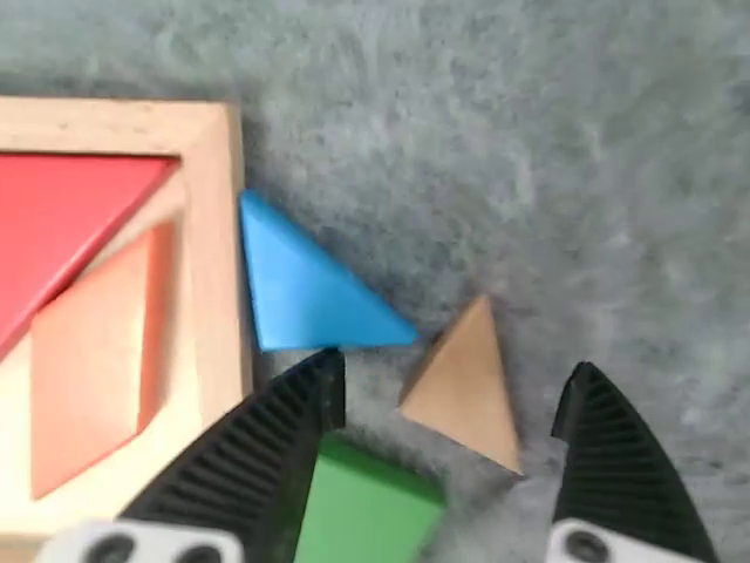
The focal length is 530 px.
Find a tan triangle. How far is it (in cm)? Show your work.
Location: (465, 397)
Edge pixels: (400, 404), (507, 382)
Size in pixels = √((507 - 400)² + (404 - 382)²) = 109 px
Actual size ≈ 2.5 cm
Depth = focal length · actual size / size in pixels = 530 · 2.5 / 109 = 12.2 cm
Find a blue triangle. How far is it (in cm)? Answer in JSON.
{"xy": [306, 298], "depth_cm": 11.4}
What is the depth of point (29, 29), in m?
0.110
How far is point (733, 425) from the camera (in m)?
0.129
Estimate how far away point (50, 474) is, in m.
0.129
